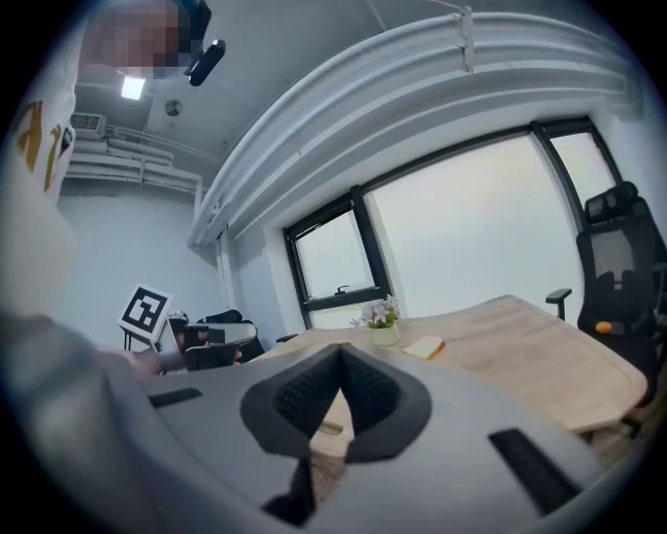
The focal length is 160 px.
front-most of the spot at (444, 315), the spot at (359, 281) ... the spot at (444, 315)
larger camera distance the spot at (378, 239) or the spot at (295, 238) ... the spot at (295, 238)
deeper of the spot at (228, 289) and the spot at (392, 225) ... the spot at (228, 289)
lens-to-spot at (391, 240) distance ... 1.22m
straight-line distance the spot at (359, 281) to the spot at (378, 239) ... 0.40m
